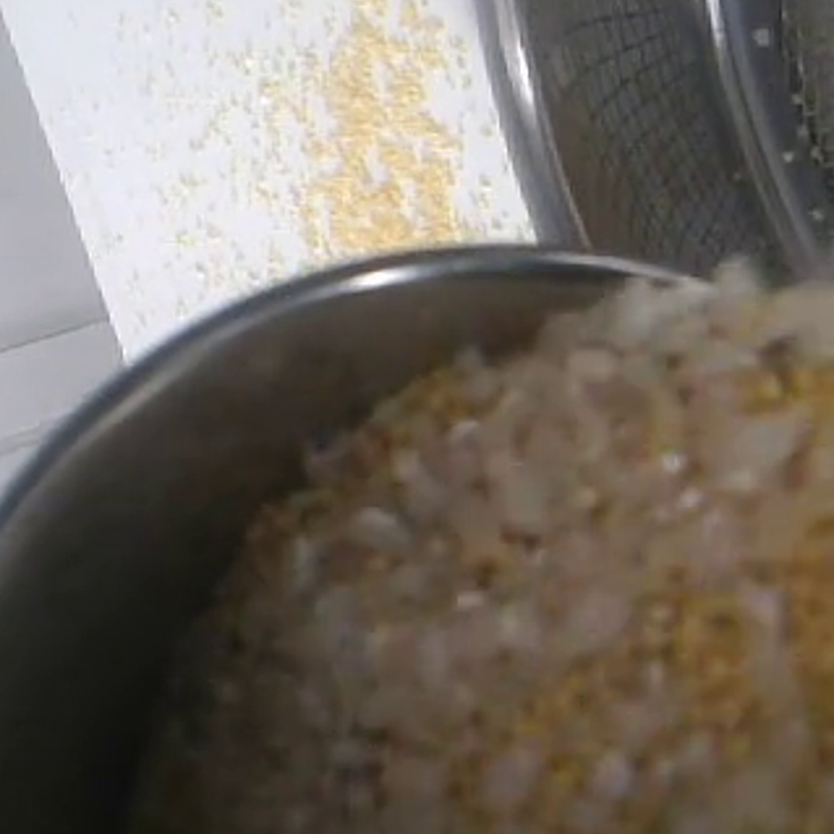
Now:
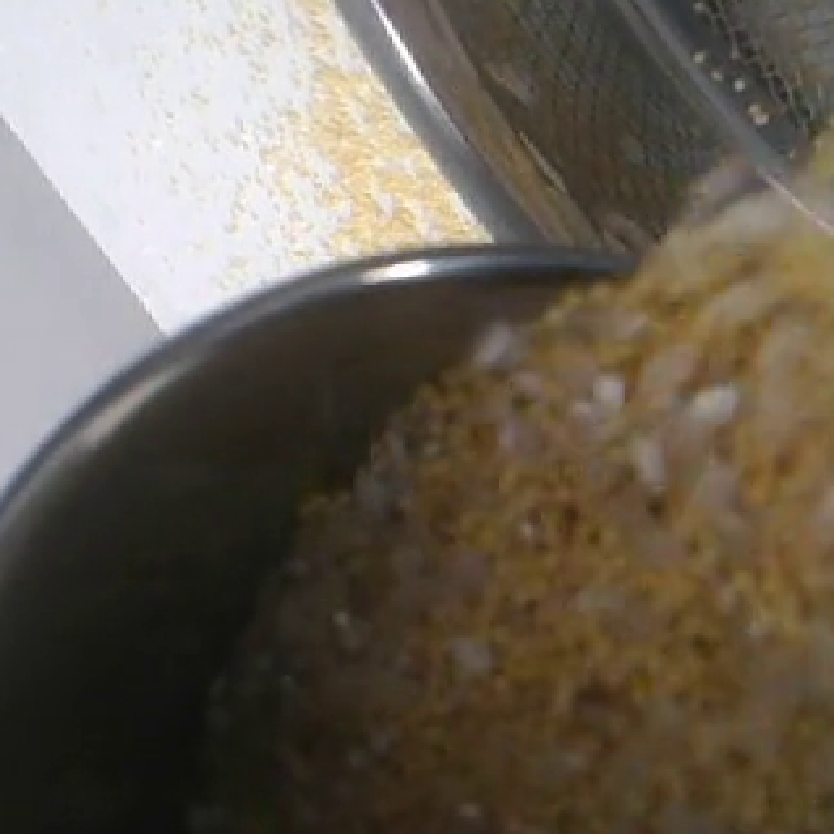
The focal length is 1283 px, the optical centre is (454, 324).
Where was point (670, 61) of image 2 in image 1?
[753, 142]
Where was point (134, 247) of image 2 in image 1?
[79, 129]
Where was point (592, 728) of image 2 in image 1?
moved
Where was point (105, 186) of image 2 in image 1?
[71, 60]
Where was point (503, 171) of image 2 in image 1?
[575, 193]
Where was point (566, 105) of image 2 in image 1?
[645, 150]
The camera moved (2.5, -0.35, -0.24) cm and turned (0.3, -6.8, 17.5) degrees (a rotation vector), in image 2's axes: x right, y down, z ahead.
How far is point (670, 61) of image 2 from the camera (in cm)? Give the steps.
Same point in image 1: (753, 142)
Lens distortion: small
Corrected for the turn = (753, 142) rotated by (-0.3, 6.8, -17.5) degrees = (845, 35)
Disparity in x = 845 - 670 = 175 px
Pixels from centre = 845 - 454 = 391 px
Depth = (focal length × move right - pixels from centre × move ahead) / disparity = (1283 × 2.5 - 391 × (-0.24)) / 175 = (3207.5 - (-93.84)) / 175 = 3301.34 / 175 = 18.9 cm
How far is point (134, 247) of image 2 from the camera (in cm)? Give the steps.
Same point in image 1: (79, 129)
Lens distortion: small
Corrected for the turn = (79, 129) rotated by (-0.3, 6.8, -17.5) degrees = (199, 237)
Disparity in x = 199 - 134 = 65 px
Pixels from centre = 199 - 454 = -255 px
Depth = (focal length × move right - pixels from centre × move ahead) / disparity = (1283 × 2.5 - (-255) × (-0.24)) / 65 = (3207.5 - 61.2) / 65 = 3146.3 / 65 = 48.4 cm
